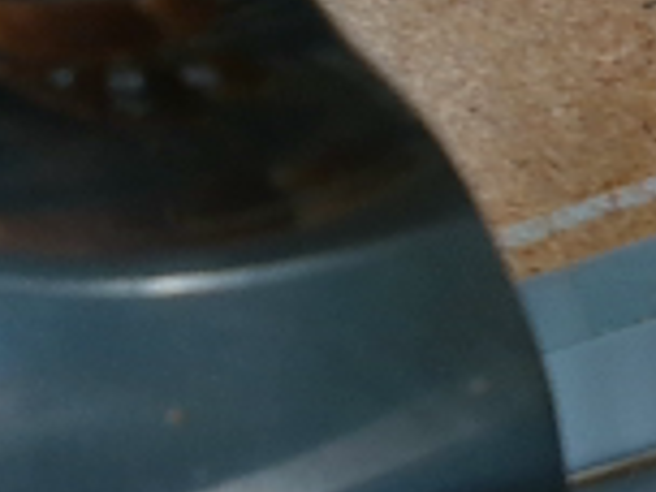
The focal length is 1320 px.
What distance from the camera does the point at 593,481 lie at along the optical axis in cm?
14.3

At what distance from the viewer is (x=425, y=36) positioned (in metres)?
0.216

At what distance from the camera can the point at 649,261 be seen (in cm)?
14.9

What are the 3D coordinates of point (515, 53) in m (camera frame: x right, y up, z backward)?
(0.031, 0.031, -0.214)

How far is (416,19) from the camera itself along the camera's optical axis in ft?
0.707

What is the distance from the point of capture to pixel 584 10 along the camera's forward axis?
21.1cm

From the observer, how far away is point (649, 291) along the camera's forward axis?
14.9 cm

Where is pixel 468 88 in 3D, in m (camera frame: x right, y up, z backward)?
(0.023, 0.026, -0.215)

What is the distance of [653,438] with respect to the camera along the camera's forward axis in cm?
14.3

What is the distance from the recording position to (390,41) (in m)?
0.216

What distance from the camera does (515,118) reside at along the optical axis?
0.705 feet

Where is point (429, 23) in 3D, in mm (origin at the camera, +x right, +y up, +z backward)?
(17, 36, -215)
